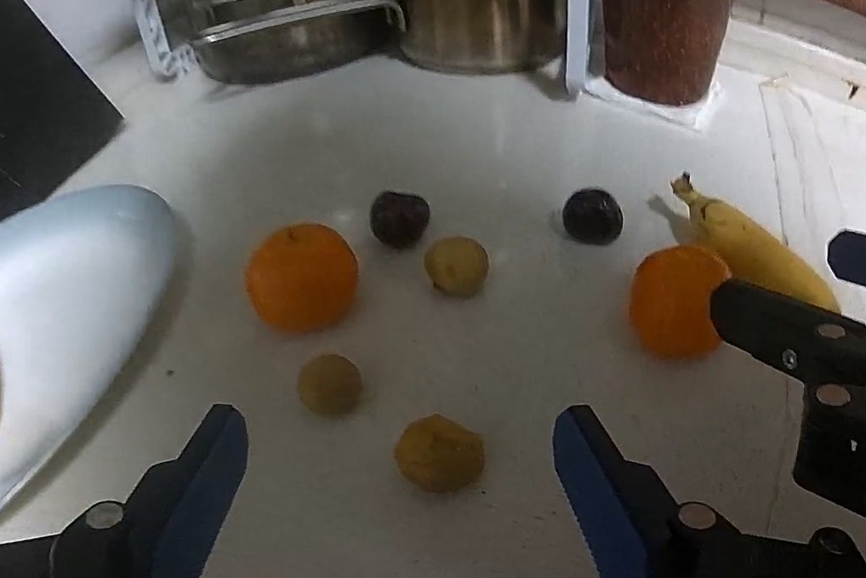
Please work out how wide the small yellow round fruit seen at [441, 456] is. Answer in centimeters. Reply in plain English.

A gripper closing on the small yellow round fruit seen at [441, 456] needs an opening of about 2.8 centimeters.

Range to the small yellow round fruit seen at [441, 456]? Answer in centimeters. Reply in plain English.

The distance between the lens and the small yellow round fruit seen at [441, 456] is 15.5 centimeters.

